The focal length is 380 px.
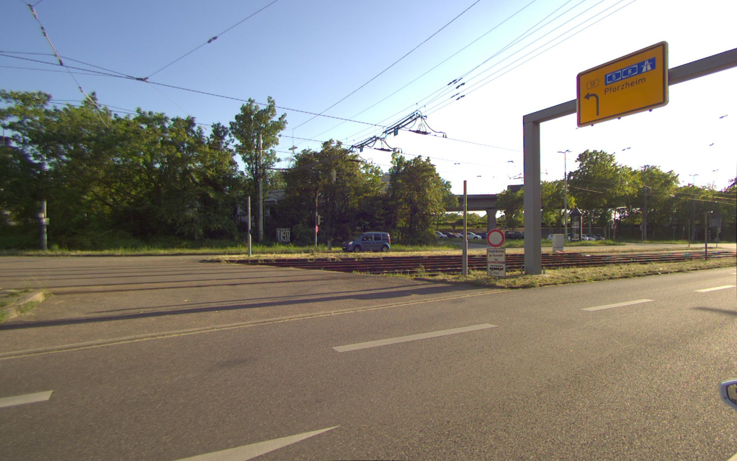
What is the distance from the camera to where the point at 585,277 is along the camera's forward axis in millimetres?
14277

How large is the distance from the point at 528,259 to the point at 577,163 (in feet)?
243

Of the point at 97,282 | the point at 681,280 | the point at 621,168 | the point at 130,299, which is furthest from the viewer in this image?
the point at 621,168

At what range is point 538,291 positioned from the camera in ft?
34.3

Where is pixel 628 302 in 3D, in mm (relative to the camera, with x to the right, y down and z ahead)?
(5812, 1507, 8543)

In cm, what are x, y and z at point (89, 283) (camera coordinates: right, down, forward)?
(-752, 129, 1009)

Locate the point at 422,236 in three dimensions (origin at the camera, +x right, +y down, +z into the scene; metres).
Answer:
(6.36, 0.34, 47.02)

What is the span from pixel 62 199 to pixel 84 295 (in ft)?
88.6

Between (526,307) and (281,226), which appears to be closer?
(526,307)

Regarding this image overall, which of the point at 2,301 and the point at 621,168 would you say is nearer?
the point at 2,301

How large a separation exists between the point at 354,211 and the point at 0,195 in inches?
1201

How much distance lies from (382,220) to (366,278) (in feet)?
117

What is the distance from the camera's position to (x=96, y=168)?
2866 cm

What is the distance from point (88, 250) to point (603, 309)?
30.4m

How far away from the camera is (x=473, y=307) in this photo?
7.99 meters

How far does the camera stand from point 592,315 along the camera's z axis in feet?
23.4

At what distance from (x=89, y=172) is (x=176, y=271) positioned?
2422 cm

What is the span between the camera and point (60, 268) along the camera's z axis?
13531 millimetres

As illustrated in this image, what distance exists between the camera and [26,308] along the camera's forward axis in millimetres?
6899

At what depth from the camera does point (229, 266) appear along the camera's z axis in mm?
15047

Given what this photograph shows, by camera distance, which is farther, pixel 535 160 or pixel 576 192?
pixel 576 192

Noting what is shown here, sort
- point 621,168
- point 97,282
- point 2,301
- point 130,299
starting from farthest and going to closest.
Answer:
point 621,168 → point 97,282 → point 130,299 → point 2,301

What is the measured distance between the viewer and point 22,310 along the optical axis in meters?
6.87
